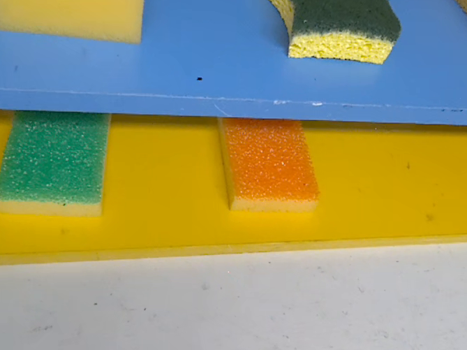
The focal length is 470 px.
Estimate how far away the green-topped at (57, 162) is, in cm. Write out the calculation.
Actual size ≈ 6.7 cm
Edge pixels: (3, 160), (105, 165)
Apparent size = sqrt((105 - 3)^2 + (165 - 160)^2) = 102 px
Depth = focal length * actual size / apparent size = 470 * 6.7 / 102 = 30.9 cm
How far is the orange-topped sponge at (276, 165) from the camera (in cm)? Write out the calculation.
Actual size ≈ 7.2 cm
Edge pixels: (225, 165), (313, 165)
Apparent size = 313 - 225 = 88 px
Depth = focal length * actual size / apparent size = 470 * 7.2 / 88 = 38.5 cm
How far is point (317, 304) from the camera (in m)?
0.339
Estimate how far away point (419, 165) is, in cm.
43.5
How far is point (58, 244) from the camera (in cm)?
31.2
